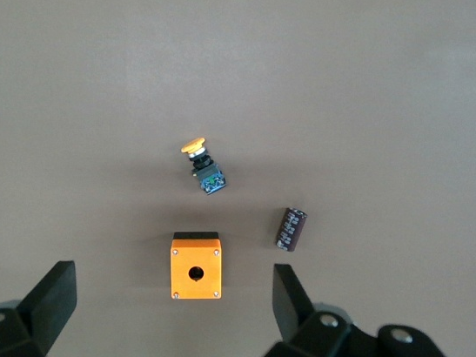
Input: To put the orange-yellow capped button at the black cylinder, which way in the frame must it move? Answer with up or down.
Output: down
Input: Can you tell me if the black cylinder is too wide for a gripper that opens to 2 in? (Y/N)
Output: N
Input: Quick one: in the image, is the orange-yellow capped button right of the black cylinder or left of it?
Output: left
